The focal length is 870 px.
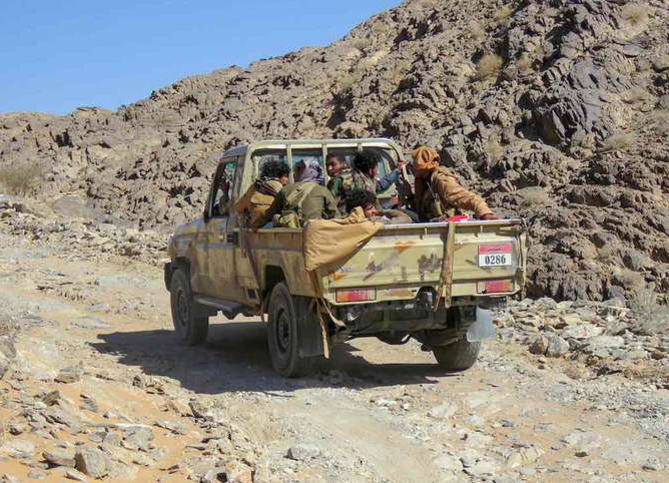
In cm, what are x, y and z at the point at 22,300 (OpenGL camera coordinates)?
(-465, -87, -1298)

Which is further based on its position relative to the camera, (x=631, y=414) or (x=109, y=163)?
(x=109, y=163)

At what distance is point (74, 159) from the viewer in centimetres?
3497

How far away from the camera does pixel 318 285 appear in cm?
684

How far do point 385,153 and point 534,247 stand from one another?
5985 millimetres

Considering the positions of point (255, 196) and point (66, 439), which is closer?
point (66, 439)

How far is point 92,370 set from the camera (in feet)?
26.1

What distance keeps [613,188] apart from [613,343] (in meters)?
7.63

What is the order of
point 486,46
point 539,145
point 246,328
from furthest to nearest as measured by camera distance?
point 486,46 > point 539,145 > point 246,328

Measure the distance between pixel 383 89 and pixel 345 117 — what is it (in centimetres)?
152

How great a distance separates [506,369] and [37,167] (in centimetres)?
2851

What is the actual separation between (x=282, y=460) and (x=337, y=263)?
5.89ft

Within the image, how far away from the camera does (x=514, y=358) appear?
28.8ft

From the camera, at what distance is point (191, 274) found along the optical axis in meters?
9.97

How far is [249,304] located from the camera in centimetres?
841

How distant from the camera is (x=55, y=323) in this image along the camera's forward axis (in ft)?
37.0

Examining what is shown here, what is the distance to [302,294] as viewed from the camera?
7148mm

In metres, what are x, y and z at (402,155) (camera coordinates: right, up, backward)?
(0.71, 0.90, -9.12)

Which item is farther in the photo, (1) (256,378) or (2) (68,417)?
(1) (256,378)

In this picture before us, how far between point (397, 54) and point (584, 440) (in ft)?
83.5

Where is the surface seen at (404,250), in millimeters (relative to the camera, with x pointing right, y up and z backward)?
(555, -68, -6957)

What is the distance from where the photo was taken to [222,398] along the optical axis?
23.7 ft

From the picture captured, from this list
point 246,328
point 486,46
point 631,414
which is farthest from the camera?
point 486,46
